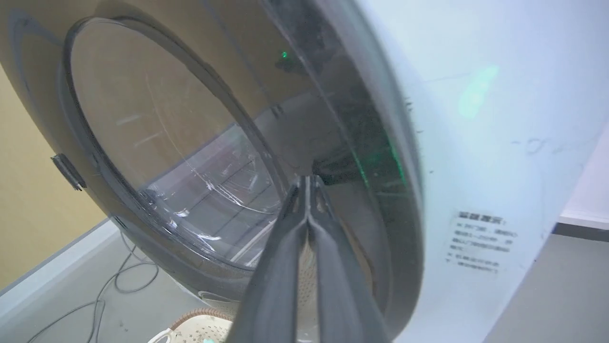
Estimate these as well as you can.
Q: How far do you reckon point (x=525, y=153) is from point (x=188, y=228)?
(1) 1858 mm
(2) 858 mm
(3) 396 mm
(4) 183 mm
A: (3)
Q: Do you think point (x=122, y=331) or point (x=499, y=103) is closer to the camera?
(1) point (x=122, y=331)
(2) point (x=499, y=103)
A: (2)
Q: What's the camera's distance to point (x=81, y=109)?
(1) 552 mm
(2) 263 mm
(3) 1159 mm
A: (2)
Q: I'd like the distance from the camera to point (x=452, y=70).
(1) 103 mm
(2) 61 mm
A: (1)
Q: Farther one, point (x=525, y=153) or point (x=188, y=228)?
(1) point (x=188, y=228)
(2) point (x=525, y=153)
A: (1)
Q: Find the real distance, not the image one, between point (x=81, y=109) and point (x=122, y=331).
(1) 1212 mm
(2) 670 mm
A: (2)
